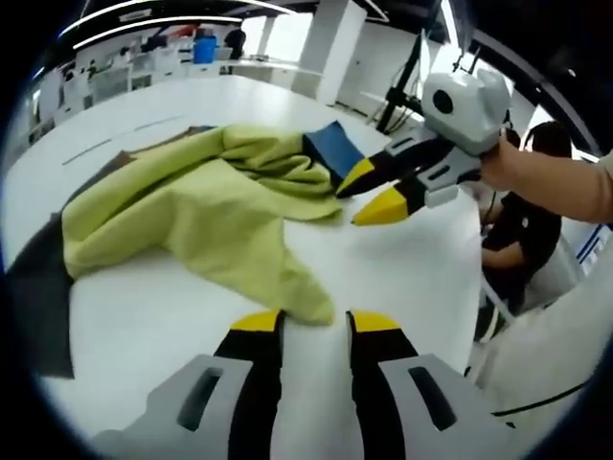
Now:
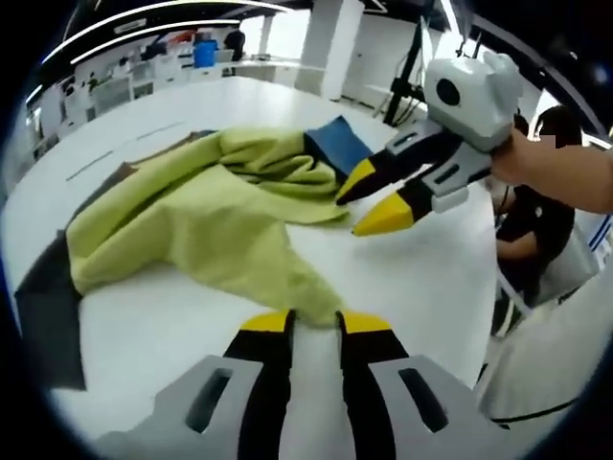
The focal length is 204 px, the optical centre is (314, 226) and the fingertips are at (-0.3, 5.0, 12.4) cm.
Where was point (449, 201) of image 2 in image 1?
[440, 197]
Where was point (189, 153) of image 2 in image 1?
[190, 146]
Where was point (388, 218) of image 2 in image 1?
[385, 209]
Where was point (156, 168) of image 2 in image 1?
[157, 158]
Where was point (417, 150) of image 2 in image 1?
[413, 153]
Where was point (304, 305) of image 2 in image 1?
[295, 302]
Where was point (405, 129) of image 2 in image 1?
[400, 136]
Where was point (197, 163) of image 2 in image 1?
[198, 156]
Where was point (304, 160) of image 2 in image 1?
[301, 160]
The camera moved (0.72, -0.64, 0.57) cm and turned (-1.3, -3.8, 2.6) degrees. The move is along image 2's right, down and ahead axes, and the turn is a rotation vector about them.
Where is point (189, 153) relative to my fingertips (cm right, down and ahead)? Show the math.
Same point in image 1: (190, 146)
Lens distortion: significant, but it mostly cancels in the depth
Corrected for the turn = (190, 146) rotated by (1.3, 3.8, -2.6) degrees = (203, 149)
Disparity in x = 203 - 189 = 14 px
Pixels from centre = 203 - 314 = -111 px
Depth = (focal length * move right - pixels from centre * move ahead) / disparity = (204 * 0.72 - (-111) * 0.57) / 14 = (146.88 - (-63.27)) / 14 = 210.15 / 14 = 15.0 cm
Right of the camera: about -11.3 cm
Down from the camera: about -6.6 cm
Offset = (right, down, depth) - fingertips = (-11.3, -6.6, 15.0) - (-0.3, 5.0, 12.4) = (-11.0, -11.6, 2.6) cm
Between the fingers? no
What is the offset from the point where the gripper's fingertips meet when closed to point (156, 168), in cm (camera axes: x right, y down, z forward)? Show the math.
Same point in image 1: (157, 158)
Lens distortion: significant, but it mostly cancels in the depth
Corrected for the turn = (157, 158) rotated by (1.3, 3.8, -2.6) degrees = (174, 163)
Disparity in x = 174 - 156 = 18 px
Pixels from centre = 174 - 314 = -140 px
Depth = (focal length * move right - pixels from centre * move ahead) / disparity = (204 * 0.72 - (-140) * 0.57) / 18 = (146.88 - (-79.8)) / 18 = 226.68 / 18 = 12.6 cm
Right of the camera: about -13.1 cm
Down from the camera: about -4.8 cm
Offset = (right, down, depth) - fingertips = (-13.1, -4.8, 12.6) - (-0.3, 5.0, 12.4) = (-12.8, -9.8, 0.2) cm
Between the fingers? no
